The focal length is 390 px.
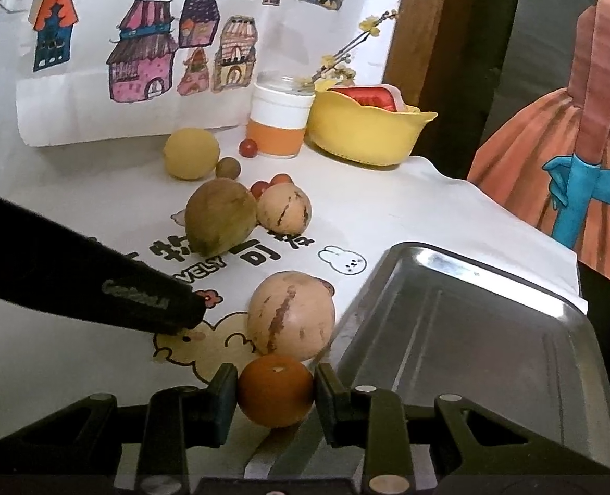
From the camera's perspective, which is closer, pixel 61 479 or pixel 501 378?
pixel 61 479

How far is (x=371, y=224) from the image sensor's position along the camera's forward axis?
0.405 meters

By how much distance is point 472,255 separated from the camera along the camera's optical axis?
397 mm

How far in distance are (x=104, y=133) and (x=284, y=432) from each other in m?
0.334

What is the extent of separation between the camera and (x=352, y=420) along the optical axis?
0.097 metres

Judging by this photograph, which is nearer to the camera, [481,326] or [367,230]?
[481,326]

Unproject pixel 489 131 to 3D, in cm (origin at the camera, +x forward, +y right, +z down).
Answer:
(79.5, 42.5, -27.0)

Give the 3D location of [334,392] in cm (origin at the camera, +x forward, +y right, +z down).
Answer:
(10.8, 0.9, 4.2)

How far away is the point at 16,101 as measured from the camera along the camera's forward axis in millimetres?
259

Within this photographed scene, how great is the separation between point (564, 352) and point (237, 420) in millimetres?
270

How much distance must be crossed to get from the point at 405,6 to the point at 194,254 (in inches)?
24.18

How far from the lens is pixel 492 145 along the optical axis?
2.635 ft

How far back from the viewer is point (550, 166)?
2.427 feet

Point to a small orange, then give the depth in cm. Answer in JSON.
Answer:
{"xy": [275, 391], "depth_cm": 12.7}

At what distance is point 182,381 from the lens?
18.2 centimetres

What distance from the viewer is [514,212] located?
0.824m

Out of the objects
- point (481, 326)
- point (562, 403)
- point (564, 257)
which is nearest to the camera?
point (562, 403)

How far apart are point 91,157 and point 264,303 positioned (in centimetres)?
28.0

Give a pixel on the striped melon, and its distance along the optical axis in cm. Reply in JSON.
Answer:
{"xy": [291, 315], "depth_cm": 19.4}
